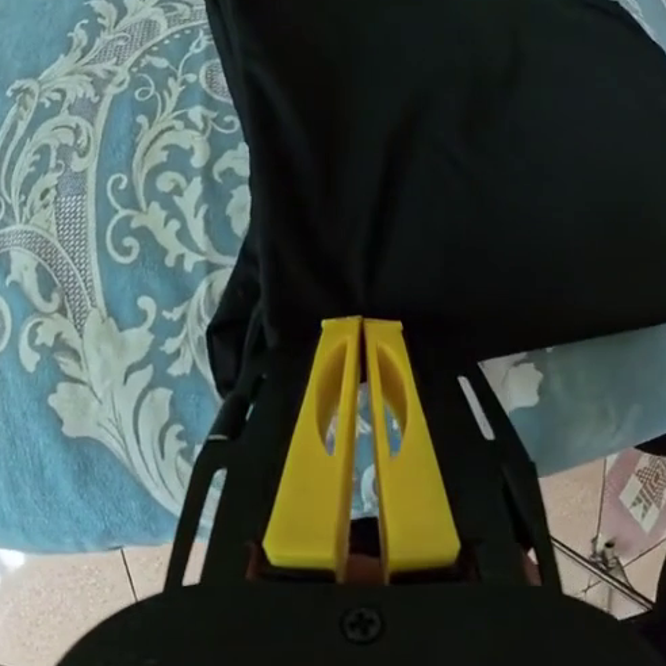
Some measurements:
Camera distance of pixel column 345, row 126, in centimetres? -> Somewhere near 27.3cm.
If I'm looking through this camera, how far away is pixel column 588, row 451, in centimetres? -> I'd estimate 32.1cm.
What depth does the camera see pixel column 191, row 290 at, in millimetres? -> It's about 259mm away.
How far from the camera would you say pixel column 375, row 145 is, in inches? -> Approximately 11.0in.
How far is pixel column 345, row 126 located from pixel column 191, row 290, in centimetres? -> ~17.1cm
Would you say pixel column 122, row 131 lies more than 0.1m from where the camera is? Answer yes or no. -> yes
